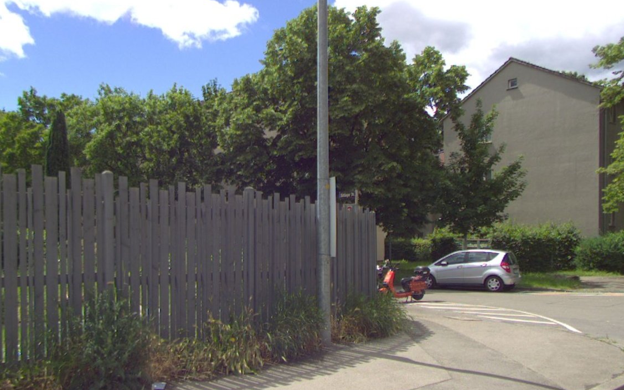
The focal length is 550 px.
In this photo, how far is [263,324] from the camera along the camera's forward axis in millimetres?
6472

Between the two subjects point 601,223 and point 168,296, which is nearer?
point 168,296

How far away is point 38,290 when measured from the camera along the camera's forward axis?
4.35m

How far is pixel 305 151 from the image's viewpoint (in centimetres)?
2681

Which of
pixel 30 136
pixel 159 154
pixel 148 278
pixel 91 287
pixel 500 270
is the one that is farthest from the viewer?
pixel 30 136

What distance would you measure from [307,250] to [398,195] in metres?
20.8

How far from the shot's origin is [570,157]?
111 feet

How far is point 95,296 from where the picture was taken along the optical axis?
184 inches

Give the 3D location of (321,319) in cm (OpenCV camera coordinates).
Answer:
(10, 147, 675)

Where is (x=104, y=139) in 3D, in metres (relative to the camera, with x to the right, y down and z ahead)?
(-15.23, -4.00, 39.01)

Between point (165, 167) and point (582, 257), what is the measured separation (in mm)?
22627

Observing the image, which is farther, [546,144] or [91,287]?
[546,144]

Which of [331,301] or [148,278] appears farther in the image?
[331,301]

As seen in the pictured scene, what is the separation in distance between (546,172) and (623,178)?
7.12 metres

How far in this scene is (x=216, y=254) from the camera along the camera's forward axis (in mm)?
5969

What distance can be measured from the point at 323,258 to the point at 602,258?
26.3m

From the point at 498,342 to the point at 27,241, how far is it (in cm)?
652

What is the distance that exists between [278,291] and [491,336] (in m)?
3.82

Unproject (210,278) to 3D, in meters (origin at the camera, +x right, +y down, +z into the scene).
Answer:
(-1.11, 0.88, 5.88)

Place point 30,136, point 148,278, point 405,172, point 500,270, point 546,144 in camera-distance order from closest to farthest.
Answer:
point 148,278, point 500,270, point 405,172, point 546,144, point 30,136

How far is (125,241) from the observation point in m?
4.99

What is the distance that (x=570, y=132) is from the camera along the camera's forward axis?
33.7 meters

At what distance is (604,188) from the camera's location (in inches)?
1272
